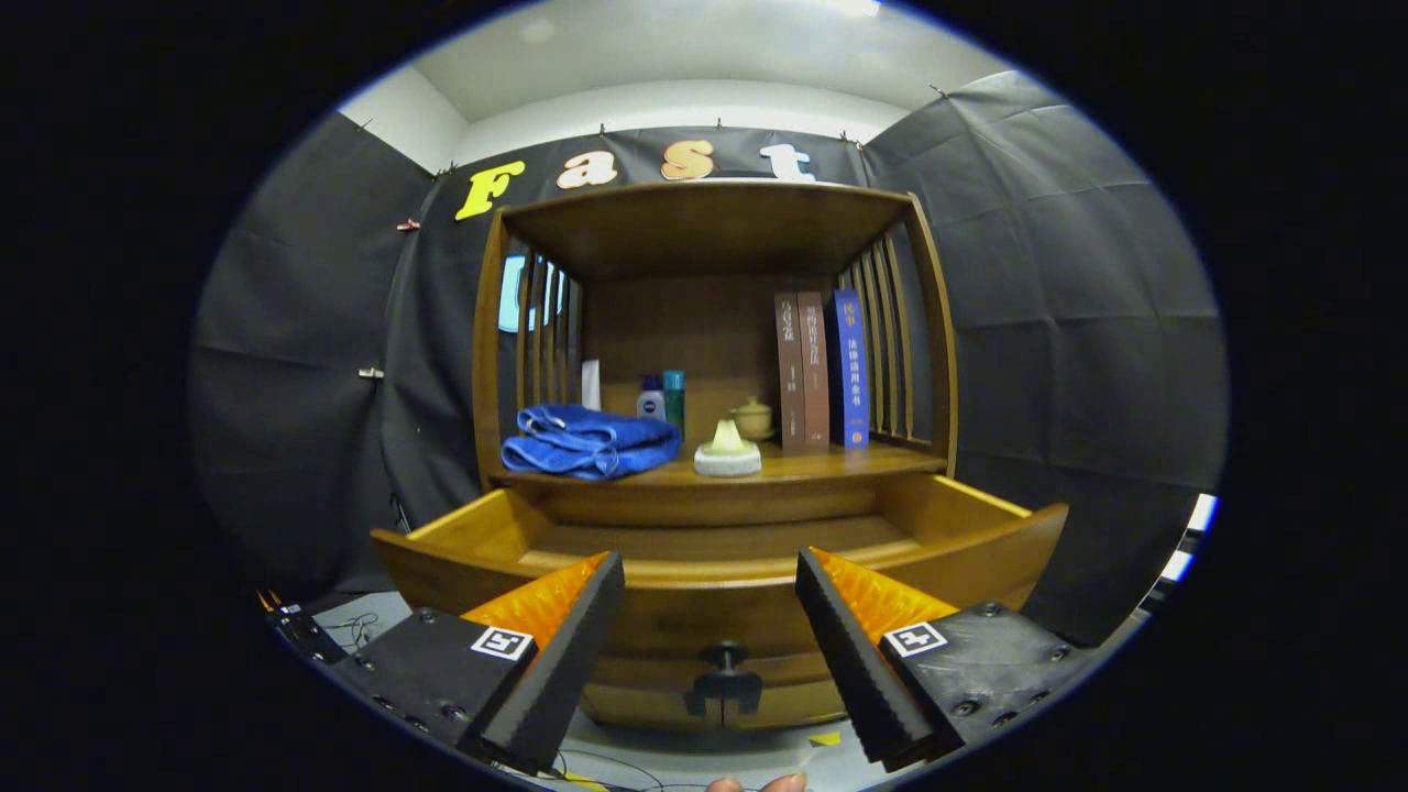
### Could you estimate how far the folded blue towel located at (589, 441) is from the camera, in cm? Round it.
It's roughly 39 cm from the lens.

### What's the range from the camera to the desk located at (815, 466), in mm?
Its depth is about 392 mm.

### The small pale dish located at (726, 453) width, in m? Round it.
It measures about 0.07 m.

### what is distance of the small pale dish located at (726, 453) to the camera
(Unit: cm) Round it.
Maybe 38 cm.

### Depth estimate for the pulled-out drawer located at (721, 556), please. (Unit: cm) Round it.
That's 38 cm.

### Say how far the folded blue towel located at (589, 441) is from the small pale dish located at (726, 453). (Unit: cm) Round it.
roughly 15 cm

